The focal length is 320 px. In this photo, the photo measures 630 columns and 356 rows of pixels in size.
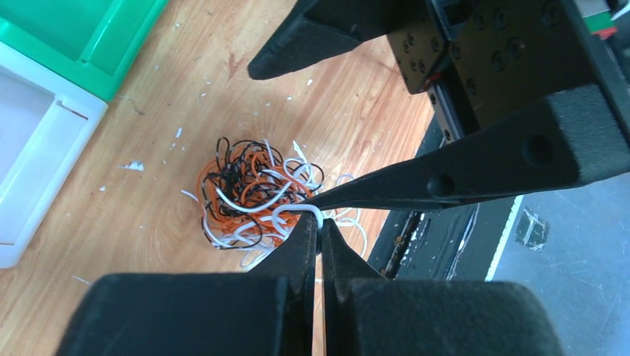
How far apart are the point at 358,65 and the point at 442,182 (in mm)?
245

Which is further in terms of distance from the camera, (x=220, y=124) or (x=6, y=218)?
(x=220, y=124)

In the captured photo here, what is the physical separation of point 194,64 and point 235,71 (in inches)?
1.34

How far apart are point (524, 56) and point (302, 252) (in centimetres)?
8.5

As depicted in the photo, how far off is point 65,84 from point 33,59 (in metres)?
0.019

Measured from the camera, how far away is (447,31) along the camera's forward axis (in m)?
0.122

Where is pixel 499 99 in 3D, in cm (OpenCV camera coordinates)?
(5.9, -2.7, 10.5)

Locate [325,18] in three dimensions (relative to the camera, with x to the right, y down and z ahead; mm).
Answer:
(2, -73, 143)

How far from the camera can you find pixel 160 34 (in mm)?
257

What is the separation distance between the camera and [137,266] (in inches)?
9.86

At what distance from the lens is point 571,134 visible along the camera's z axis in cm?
6.9

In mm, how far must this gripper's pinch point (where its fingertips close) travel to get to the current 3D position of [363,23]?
99

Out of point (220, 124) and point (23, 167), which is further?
point (220, 124)

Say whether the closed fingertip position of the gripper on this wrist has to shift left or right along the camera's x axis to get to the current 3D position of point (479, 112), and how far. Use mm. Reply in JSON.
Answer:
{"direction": "right", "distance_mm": 59}

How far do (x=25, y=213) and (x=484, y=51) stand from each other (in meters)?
0.262

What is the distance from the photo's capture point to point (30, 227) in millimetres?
201

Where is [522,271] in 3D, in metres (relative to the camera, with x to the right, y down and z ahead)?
(0.256, 0.114, 0.402)

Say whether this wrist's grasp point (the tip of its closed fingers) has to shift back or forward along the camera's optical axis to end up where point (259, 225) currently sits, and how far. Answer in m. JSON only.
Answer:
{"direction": "forward", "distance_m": 0.119}

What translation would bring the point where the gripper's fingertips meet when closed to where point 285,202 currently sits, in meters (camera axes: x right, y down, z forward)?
(-0.029, 0.000, 0.122)

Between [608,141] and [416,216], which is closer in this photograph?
[608,141]

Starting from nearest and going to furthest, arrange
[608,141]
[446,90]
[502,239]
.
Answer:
1. [608,141]
2. [446,90]
3. [502,239]

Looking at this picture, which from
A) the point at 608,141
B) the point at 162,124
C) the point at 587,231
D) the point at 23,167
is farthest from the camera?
the point at 587,231

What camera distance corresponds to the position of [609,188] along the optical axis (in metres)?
0.470

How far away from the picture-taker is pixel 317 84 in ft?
1.004

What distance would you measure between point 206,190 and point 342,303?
0.813ft

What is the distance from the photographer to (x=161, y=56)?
25.7 cm

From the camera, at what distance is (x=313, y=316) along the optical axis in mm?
70
